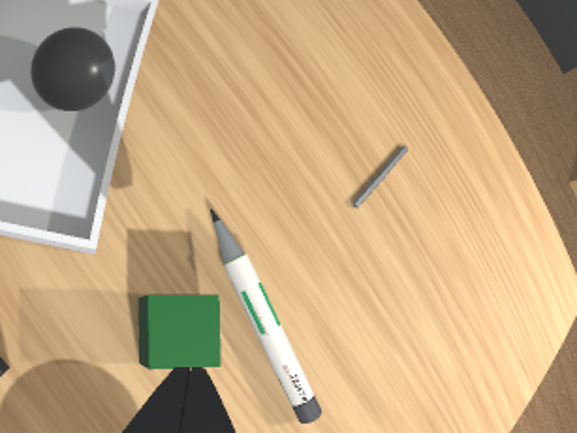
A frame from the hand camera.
distance gripper fingertips→the driver bit in meters?
~0.214 m
How distant is the ball from the gripper fingertips in meters?
~0.157 m
how much do we shift the wrist sideways to center the fingers on the tray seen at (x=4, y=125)
In meters, please.
left 0.113 m
The marker within 0.042 m of the fingers' ends?
nope
